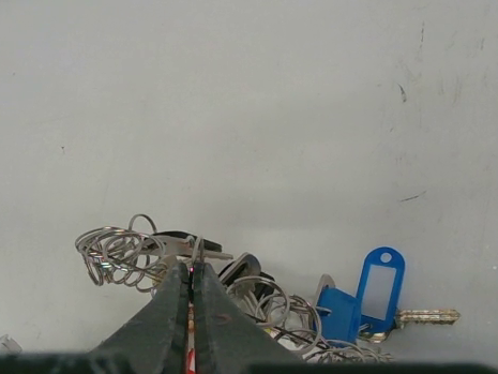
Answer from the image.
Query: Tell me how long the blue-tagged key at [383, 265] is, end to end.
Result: 4.9 centimeters.
